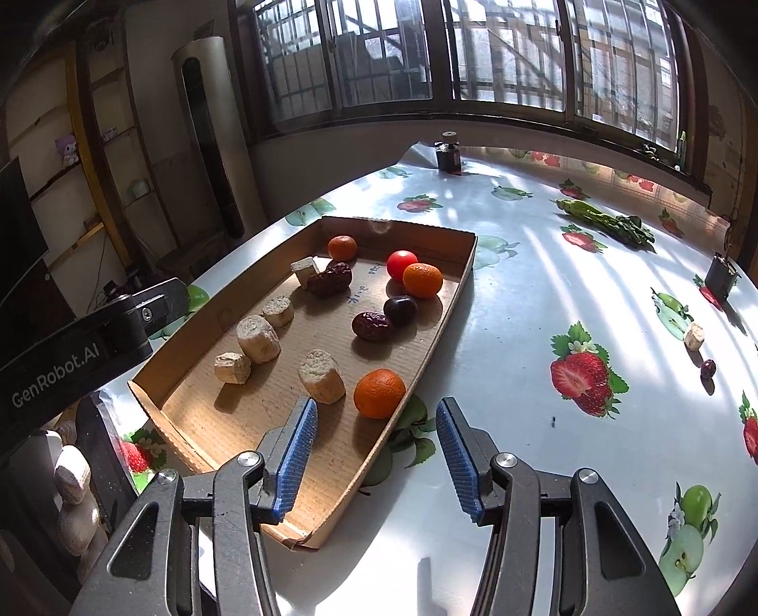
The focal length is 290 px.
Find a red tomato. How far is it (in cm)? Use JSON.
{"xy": [398, 259], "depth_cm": 26.8}
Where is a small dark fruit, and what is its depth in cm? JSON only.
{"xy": [401, 309], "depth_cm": 22.9}
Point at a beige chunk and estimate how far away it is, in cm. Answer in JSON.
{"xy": [320, 375], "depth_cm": 17.5}
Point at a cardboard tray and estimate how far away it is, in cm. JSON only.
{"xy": [209, 420], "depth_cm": 18.9}
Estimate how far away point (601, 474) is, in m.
0.123
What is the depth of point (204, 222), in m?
1.615
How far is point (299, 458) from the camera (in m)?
0.089
